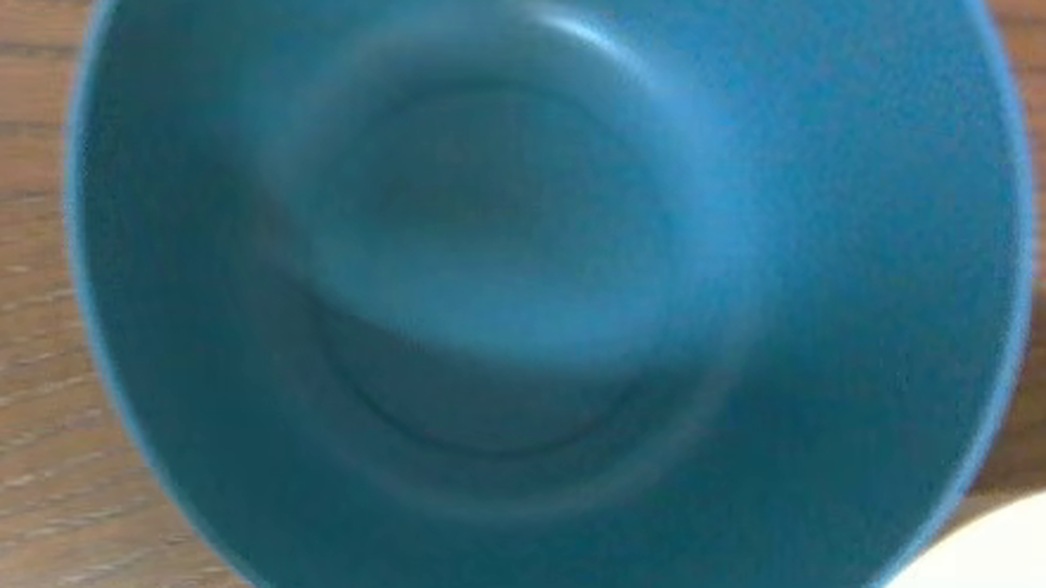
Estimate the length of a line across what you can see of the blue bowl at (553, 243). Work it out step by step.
Real span ~ 15.7 cm
Edge pixels: (93, 341), (1023, 341)
Span in pixels = 1023 - 93 = 930 px
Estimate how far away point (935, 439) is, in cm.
14.0
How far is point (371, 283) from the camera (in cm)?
18.5
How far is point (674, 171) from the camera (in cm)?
19.5
